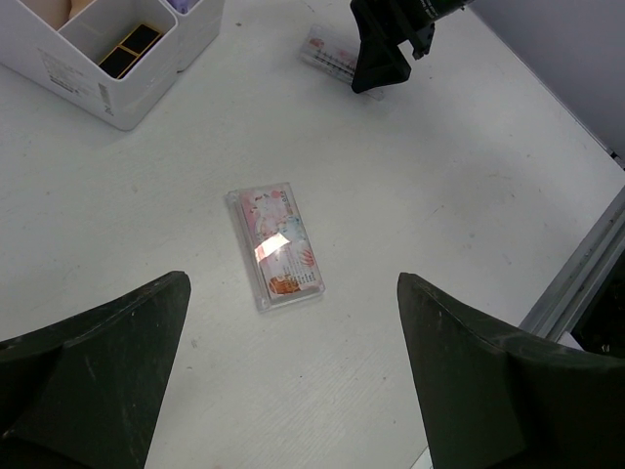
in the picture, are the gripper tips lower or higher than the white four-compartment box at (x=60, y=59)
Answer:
Lower
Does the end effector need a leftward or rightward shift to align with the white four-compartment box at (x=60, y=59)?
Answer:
Left
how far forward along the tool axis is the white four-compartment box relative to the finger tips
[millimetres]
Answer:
222 mm
